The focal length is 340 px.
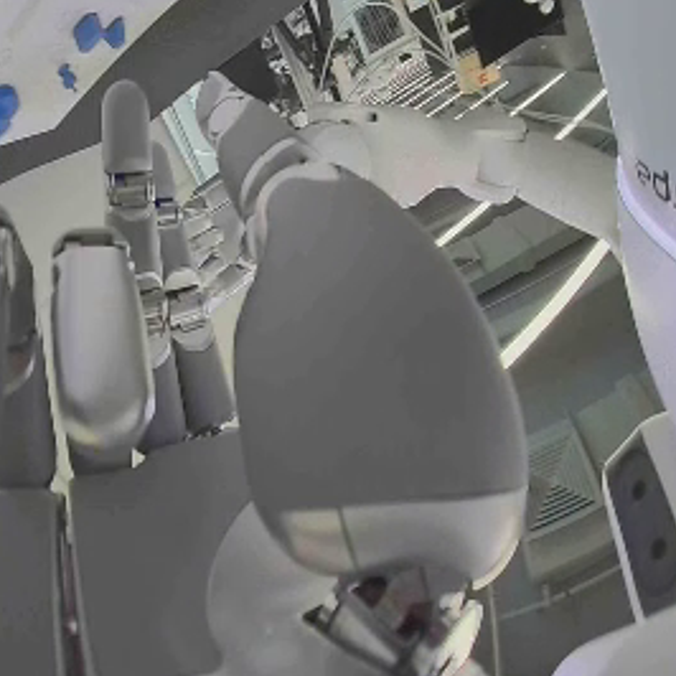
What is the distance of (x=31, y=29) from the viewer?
0.396 feet

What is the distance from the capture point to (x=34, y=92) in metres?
0.189

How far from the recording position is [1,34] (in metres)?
0.102

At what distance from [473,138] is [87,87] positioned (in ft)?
1.669

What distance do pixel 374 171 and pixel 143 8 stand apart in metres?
0.272

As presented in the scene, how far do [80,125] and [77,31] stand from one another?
29.5 centimetres

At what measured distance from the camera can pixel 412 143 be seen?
0.376m

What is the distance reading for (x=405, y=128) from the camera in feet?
1.206

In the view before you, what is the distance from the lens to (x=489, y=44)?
2280 millimetres

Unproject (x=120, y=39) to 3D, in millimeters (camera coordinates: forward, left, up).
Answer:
(191, 172, 193)

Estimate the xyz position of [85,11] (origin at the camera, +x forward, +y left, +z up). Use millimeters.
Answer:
(147, 176, 185)

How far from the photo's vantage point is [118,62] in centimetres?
26.8

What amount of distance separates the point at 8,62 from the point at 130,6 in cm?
11.1

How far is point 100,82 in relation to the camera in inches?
10.95

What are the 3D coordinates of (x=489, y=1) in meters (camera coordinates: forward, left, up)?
(2.069, -1.358, 1.966)

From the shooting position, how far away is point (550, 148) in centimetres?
43.0
